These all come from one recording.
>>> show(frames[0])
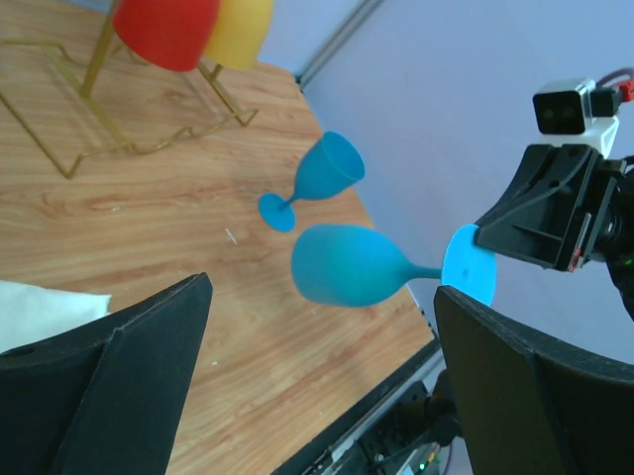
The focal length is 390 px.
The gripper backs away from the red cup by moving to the right.
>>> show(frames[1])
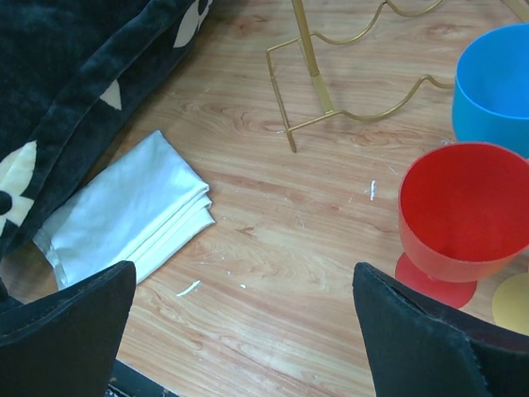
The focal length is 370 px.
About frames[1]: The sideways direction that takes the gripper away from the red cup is left.
